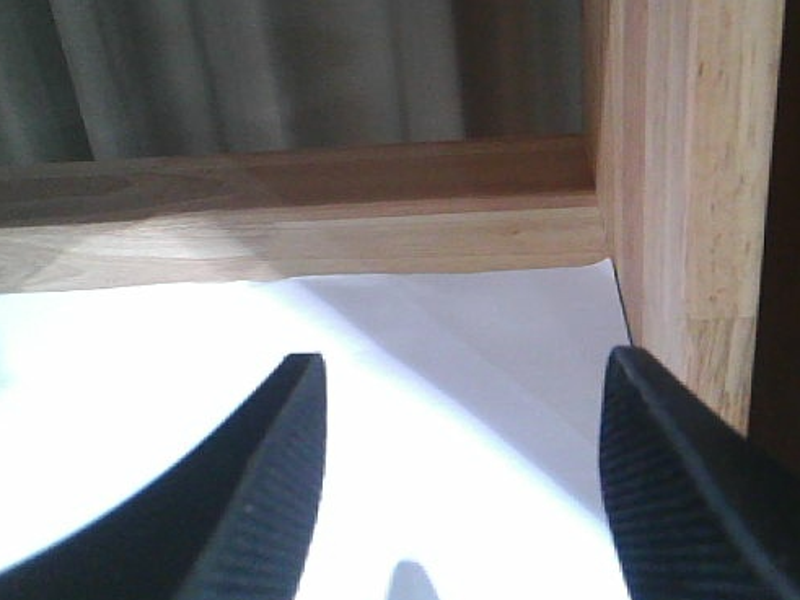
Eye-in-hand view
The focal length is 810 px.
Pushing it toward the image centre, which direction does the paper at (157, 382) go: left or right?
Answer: Right.
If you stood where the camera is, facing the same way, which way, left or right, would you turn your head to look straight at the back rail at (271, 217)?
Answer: Left.
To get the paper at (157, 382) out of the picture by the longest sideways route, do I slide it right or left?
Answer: Right.
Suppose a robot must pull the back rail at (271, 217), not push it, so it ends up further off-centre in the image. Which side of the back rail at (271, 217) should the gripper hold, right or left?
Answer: Left.
